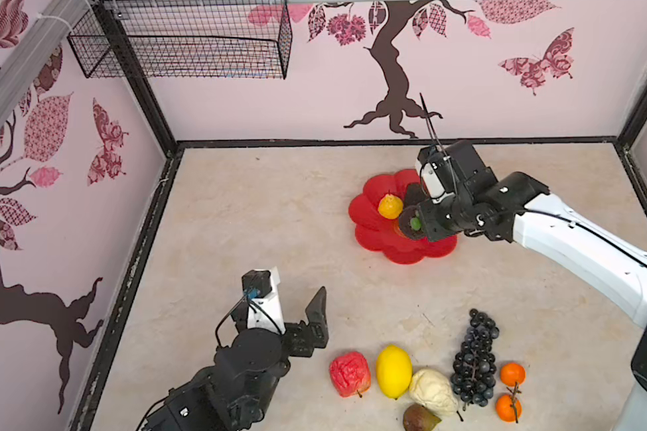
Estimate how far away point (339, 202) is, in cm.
110.6
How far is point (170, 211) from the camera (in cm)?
110.1
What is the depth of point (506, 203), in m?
0.593
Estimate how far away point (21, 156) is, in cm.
76.7
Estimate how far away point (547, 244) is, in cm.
56.3
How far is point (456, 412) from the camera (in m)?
0.820
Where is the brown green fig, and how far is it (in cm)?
(419, 421), 77.3 cm
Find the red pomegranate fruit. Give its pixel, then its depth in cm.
(351, 373), 80.7 cm
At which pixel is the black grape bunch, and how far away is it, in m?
(473, 369), 0.841 m
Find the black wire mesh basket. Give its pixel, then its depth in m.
(176, 23), 0.952 m
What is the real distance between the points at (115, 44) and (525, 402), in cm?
104.3
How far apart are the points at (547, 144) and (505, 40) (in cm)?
31.1
